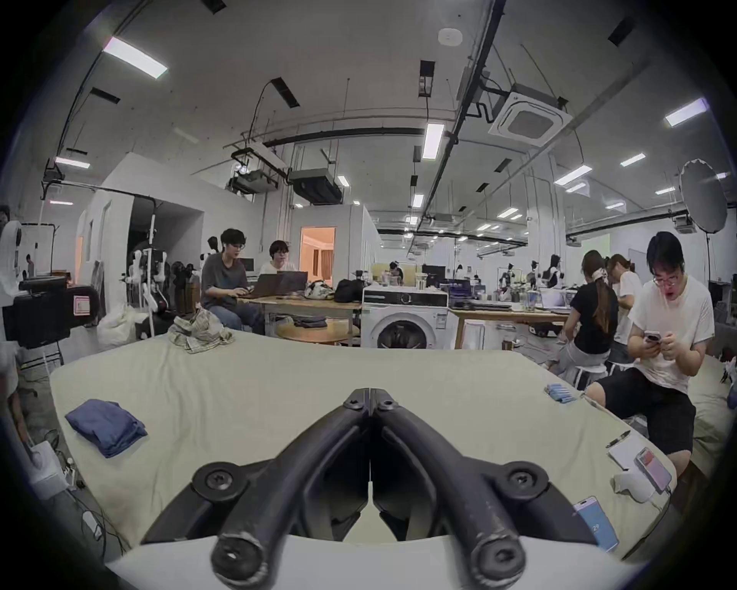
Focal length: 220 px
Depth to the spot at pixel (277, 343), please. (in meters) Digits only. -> 1.06
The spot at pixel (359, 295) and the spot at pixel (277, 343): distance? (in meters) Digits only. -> 0.71
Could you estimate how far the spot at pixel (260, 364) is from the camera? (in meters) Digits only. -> 0.77
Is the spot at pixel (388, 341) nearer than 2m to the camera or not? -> yes
